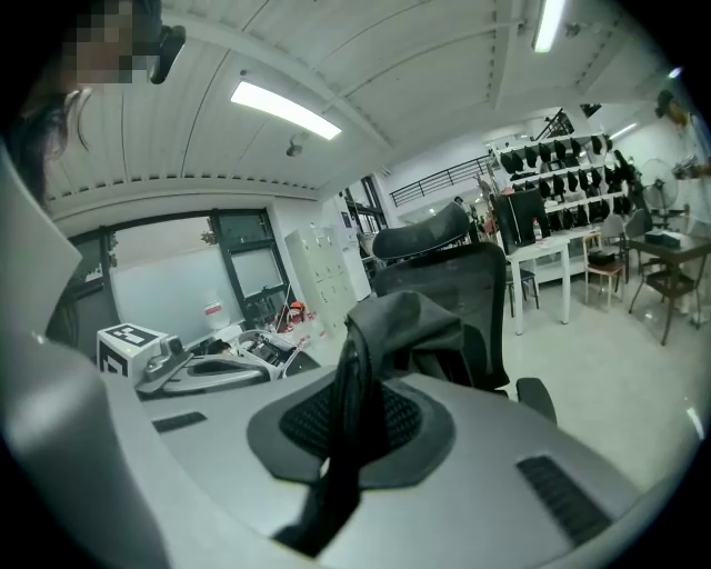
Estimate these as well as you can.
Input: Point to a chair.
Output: (468, 290)
